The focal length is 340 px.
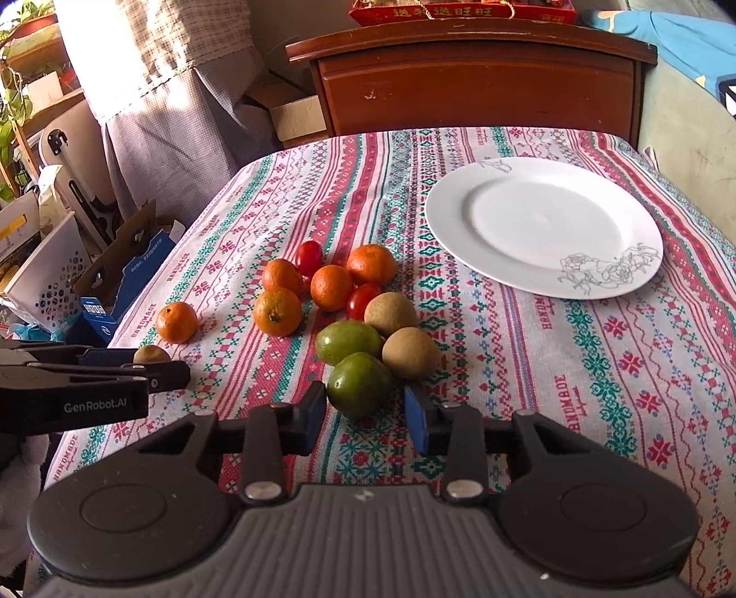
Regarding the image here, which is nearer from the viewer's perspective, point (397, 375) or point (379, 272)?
point (397, 375)

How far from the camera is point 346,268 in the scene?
230 mm

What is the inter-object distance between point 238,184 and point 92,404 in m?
0.382

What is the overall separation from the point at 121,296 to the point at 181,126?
12.39 inches

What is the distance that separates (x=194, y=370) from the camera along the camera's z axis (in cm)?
21.0

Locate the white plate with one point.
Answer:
[543, 225]

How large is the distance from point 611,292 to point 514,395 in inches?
3.66

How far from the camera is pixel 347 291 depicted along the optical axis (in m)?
0.214

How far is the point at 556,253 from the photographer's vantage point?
217 mm

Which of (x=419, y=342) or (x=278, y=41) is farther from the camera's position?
(x=278, y=41)

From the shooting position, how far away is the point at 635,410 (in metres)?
0.127

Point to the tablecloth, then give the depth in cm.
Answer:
(574, 368), 15.6 cm

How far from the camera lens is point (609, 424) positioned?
127 millimetres

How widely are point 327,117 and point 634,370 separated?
0.467 metres

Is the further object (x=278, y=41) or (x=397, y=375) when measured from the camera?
(x=278, y=41)

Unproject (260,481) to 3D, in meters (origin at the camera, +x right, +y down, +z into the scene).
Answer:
(-0.020, 0.034, 0.059)

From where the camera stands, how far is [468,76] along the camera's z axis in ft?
1.118

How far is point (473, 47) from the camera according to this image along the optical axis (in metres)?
0.308

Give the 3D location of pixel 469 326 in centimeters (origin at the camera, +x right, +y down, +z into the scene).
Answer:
(6.2, 1.0, 19.4)
